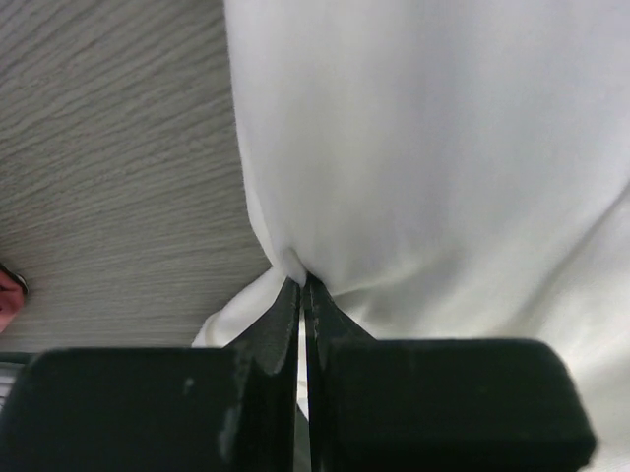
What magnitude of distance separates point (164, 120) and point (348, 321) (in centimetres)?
8.8

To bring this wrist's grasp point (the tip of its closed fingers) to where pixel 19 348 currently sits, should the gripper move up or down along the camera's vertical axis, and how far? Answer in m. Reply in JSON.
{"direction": "down", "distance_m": 0.076}

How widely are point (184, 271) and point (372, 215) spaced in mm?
96

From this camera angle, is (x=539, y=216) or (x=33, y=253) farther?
(x=33, y=253)

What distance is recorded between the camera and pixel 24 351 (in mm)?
326

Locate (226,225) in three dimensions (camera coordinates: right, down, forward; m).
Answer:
(-0.034, -0.005, 0.147)

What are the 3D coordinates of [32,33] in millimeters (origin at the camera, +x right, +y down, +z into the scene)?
(-91, -66, 123)

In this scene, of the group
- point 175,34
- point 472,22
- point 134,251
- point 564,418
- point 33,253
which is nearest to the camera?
point 564,418

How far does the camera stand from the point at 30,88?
13.9 cm

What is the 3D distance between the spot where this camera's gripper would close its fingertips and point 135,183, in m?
0.08

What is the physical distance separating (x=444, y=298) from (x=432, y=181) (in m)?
0.04

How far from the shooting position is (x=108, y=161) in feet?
0.48

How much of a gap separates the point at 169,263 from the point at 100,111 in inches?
2.73

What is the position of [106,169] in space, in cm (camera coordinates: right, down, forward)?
(-8.2, -2.7, 15.1)

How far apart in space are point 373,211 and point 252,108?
48mm

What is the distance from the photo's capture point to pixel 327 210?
0.13 meters

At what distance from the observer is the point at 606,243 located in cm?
10.2

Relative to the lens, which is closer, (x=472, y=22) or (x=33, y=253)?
(x=472, y=22)

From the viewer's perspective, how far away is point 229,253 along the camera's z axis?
0.16 m

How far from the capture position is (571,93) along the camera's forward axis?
86 mm

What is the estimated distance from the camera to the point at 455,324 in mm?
136

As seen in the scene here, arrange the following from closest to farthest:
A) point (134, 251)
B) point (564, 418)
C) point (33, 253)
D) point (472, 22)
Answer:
point (564, 418), point (472, 22), point (134, 251), point (33, 253)

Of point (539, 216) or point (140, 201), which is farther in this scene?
point (140, 201)

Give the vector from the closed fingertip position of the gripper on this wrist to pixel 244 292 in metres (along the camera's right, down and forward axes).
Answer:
(-0.027, 0.005, 0.015)

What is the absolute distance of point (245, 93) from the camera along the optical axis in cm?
11.1

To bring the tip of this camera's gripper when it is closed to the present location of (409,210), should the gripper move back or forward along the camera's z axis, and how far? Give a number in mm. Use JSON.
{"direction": "back", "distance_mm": 32}

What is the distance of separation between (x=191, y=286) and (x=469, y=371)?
6.45 inches
